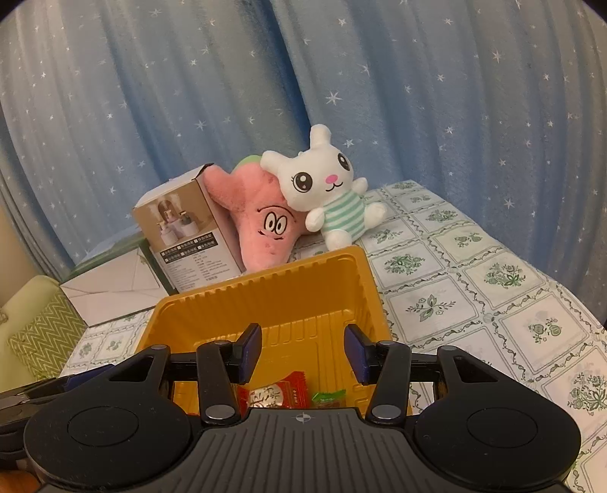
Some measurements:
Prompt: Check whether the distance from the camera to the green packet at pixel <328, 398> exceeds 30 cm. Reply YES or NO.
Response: NO.

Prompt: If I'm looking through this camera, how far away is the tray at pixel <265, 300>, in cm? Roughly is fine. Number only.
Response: 32

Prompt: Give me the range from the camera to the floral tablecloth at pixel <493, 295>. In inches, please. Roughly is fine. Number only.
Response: 10

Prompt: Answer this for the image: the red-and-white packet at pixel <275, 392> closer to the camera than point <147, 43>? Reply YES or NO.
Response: YES.

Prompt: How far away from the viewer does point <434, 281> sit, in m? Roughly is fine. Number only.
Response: 0.31

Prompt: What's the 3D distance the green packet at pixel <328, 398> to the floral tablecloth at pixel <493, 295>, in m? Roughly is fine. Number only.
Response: 0.20

